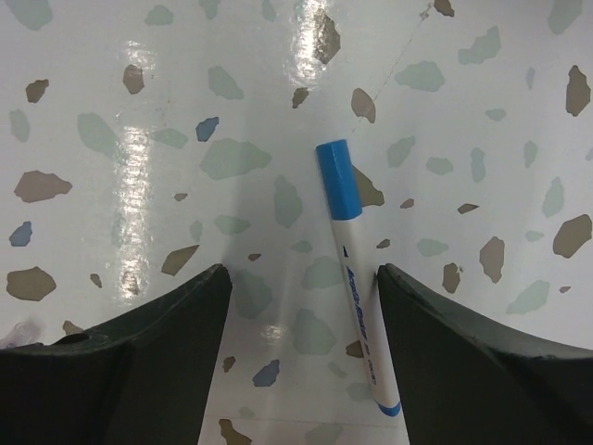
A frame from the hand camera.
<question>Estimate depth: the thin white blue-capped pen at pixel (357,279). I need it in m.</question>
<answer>0.157 m.</answer>
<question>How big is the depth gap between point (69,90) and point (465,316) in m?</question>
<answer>0.043 m.</answer>
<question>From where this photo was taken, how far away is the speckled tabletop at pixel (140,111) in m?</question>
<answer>0.138 m.</answer>
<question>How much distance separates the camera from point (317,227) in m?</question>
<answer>0.152 m.</answer>
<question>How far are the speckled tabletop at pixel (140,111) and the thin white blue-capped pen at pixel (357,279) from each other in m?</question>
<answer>0.110 m.</answer>
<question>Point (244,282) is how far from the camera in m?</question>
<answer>0.154 m.</answer>
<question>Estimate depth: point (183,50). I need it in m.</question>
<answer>0.135 m.</answer>
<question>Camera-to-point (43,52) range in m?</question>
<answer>0.131 m.</answer>
